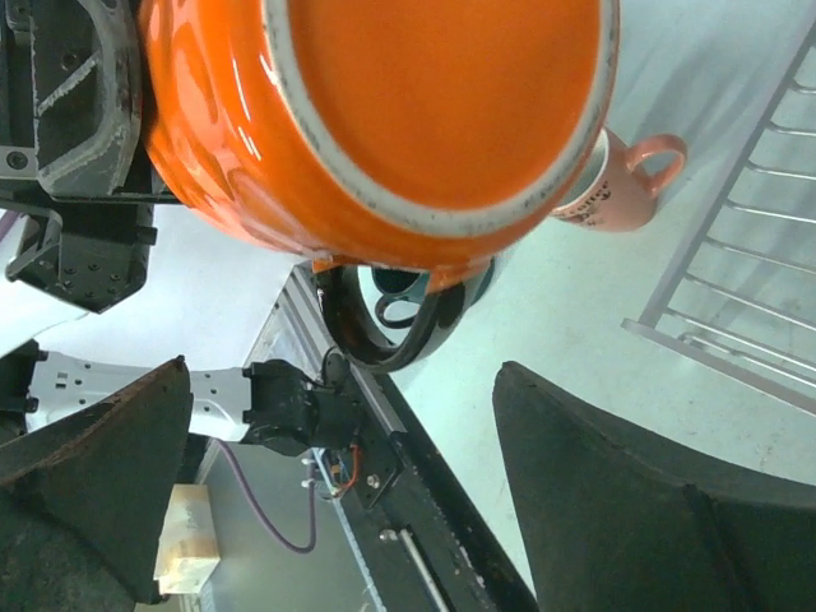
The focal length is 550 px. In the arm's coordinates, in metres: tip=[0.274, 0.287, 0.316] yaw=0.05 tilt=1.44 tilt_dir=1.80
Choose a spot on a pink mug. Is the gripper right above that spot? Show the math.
Pink mug: pixel (611, 200)
Going straight down, the gripper lands at: (781, 473)
Gap right in the picture ≈ -0.024 m
Gap up in the picture ≈ 0.176 m
Picture right, in the arm's axes = (cos(yaw), sin(yaw)) = (cos(0.05), sin(0.05)) = (0.999, 0.050)
Picture up, in the arm's axes = (-sin(yaw), cos(yaw)) = (-0.050, 0.999)
Move = gap right × picture right + gap up × picture up = -0.024 × (0.999, 0.050) + 0.176 × (-0.050, 0.999) = (-0.033, 0.175) m
New position = tip + move = (0.274, 0.287) + (-0.033, 0.175) = (0.241, 0.462) m
Length of the move = √((-0.033)² + 0.175²) = 0.178 m
Lined up (within 0.02 m)? 0.178 ≥ 0.02, so no
